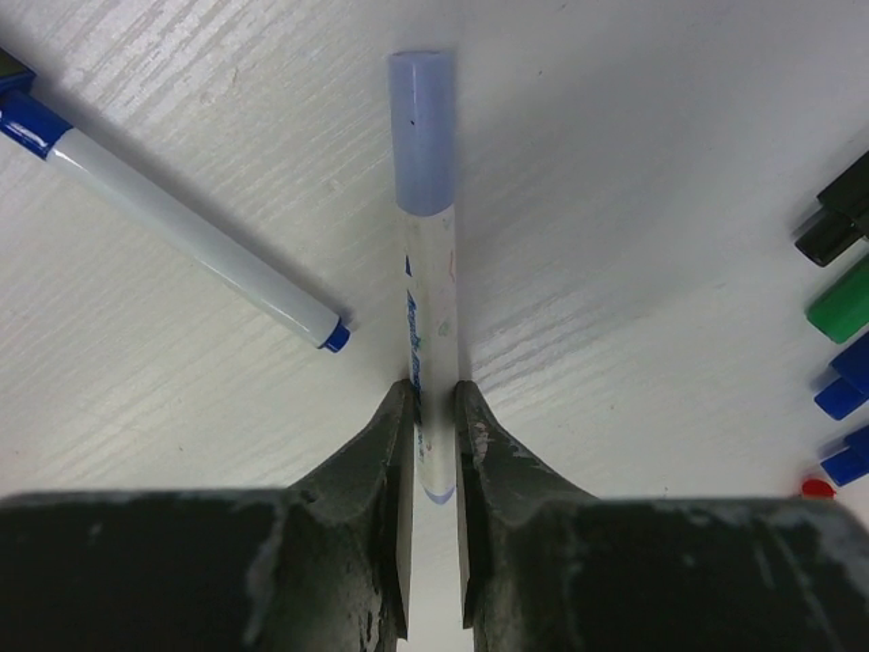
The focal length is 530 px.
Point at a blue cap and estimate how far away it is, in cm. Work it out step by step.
Pixel: (421, 75)
Edges: (421, 51), (425, 214)
Size in the image = sqrt((425 - 421)**2 + (214 - 51)**2) = 163 px
True size ~ 3.1 cm
Distance = focal length * true size / size in the image = 530 * 3.1 / 163 = 10.1 cm
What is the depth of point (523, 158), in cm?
11.6
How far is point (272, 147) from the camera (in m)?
0.111
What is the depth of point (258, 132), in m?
0.109
